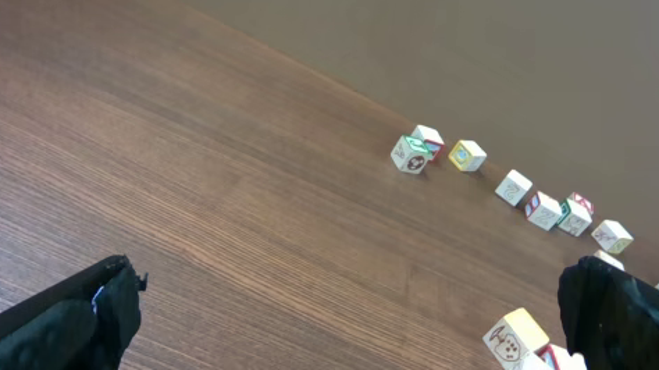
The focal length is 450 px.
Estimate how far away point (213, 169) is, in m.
0.373
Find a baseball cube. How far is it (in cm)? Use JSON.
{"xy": [466, 155], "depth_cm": 57.4}
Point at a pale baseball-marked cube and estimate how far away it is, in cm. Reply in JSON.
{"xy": [612, 237], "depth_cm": 56.7}
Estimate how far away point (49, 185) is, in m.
0.289
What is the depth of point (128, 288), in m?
0.093
